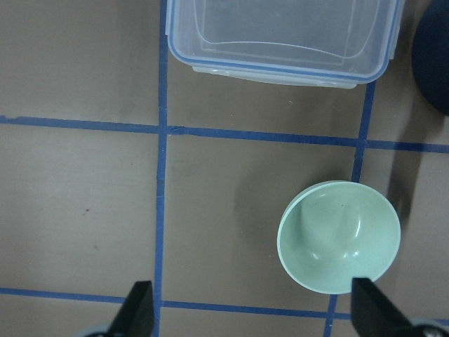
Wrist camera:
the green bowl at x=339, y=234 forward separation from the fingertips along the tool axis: 9.8 inches
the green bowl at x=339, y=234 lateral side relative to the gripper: right
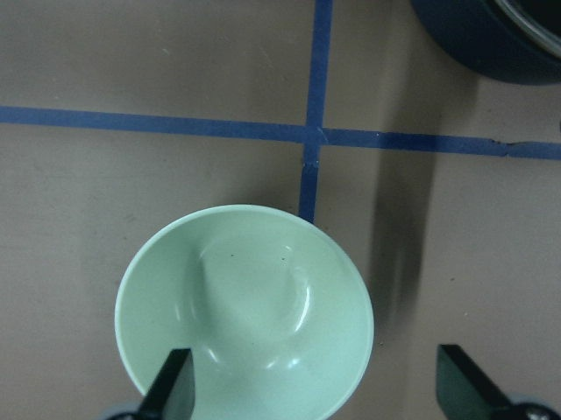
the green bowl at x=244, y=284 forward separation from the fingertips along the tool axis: 4.1 inches
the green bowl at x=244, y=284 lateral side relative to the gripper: left
